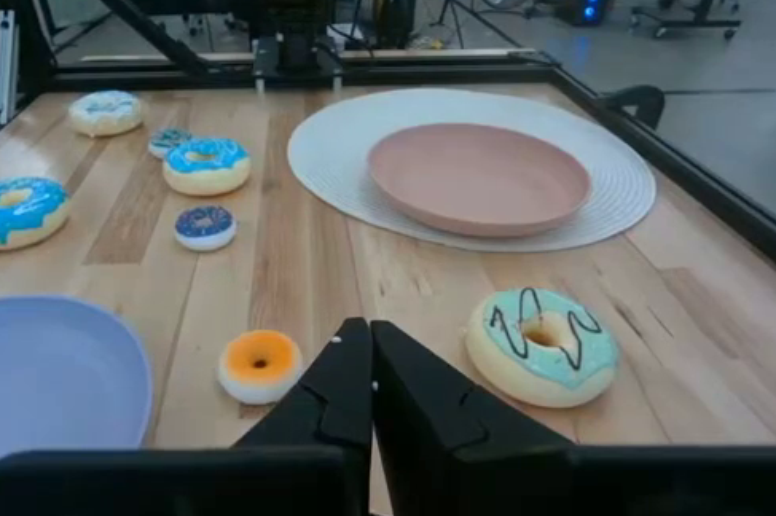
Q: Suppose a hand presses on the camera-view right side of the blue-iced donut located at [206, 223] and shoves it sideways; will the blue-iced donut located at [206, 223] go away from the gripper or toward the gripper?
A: away from the gripper
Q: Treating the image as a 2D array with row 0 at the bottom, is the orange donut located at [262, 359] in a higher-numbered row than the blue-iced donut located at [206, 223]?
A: no
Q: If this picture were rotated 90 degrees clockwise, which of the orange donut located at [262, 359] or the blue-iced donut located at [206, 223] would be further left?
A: the orange donut
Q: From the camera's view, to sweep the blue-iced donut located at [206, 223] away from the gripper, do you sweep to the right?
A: no
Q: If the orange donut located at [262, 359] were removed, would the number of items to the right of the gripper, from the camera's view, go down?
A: no
